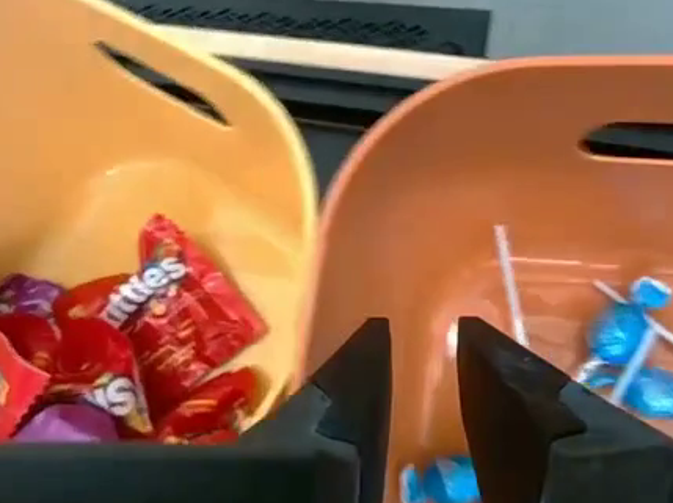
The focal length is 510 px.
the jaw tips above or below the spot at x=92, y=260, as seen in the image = Below.
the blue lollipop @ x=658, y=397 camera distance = 18.9 cm.
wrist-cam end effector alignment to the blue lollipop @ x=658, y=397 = Right: 9.6 cm and down: 6.1 cm.
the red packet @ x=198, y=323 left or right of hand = Left.
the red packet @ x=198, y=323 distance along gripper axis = 11.3 cm.
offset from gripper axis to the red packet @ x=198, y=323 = Left: 9.1 cm and down: 5.7 cm.
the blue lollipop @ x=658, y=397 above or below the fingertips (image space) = Below.
